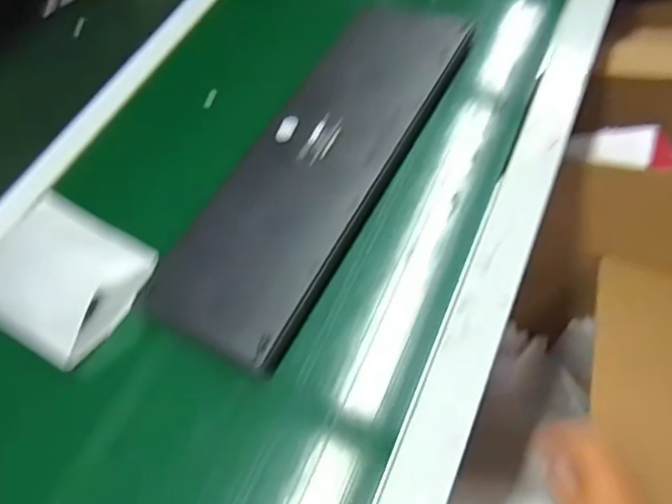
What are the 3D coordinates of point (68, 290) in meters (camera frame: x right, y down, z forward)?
(-0.225, 0.033, 0.443)

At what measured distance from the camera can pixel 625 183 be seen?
68.9cm

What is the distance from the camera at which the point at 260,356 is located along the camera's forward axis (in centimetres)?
40.6

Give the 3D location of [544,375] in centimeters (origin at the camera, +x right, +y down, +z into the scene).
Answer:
(35.0, 20.9, 92.8)

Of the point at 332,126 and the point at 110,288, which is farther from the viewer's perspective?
the point at 332,126

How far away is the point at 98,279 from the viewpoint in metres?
0.444

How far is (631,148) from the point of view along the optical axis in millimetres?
677

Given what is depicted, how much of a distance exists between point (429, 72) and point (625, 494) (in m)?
0.415

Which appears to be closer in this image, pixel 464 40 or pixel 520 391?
pixel 464 40

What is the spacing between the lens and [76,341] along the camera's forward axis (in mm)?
418

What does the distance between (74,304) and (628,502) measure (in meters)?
0.468

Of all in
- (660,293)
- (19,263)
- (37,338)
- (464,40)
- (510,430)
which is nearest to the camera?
(37,338)

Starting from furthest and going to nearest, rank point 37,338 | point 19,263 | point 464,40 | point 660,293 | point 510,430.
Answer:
point 510,430 → point 660,293 → point 464,40 → point 19,263 → point 37,338

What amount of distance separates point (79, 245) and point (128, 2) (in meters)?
0.398

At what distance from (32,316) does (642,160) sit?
2.230ft

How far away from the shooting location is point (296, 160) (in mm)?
503

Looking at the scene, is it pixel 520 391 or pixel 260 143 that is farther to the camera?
pixel 520 391

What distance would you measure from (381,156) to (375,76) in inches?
3.98

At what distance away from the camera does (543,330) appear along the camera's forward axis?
0.940 m

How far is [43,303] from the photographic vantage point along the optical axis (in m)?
0.439

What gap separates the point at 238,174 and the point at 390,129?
0.154 m

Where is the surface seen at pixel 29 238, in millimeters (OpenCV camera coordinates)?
(-280, -12, 482)

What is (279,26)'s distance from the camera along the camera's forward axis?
35.40 inches
